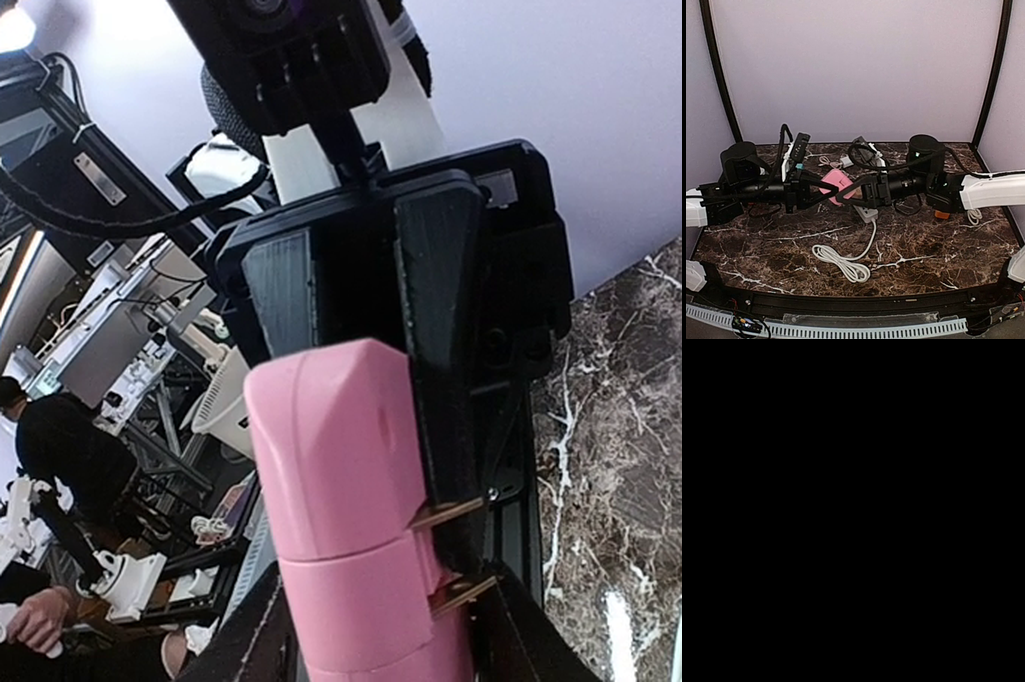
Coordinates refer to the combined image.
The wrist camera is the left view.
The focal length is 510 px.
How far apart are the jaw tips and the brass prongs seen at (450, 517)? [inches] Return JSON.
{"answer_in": 1.2}
